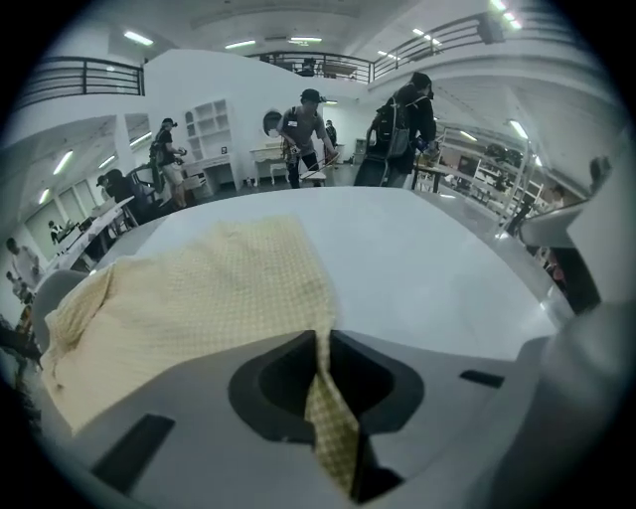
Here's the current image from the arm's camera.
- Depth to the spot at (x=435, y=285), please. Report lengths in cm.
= 14
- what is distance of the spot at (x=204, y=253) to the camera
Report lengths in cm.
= 17
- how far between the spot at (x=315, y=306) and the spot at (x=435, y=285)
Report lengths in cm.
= 13
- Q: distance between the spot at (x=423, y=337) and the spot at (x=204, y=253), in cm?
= 26
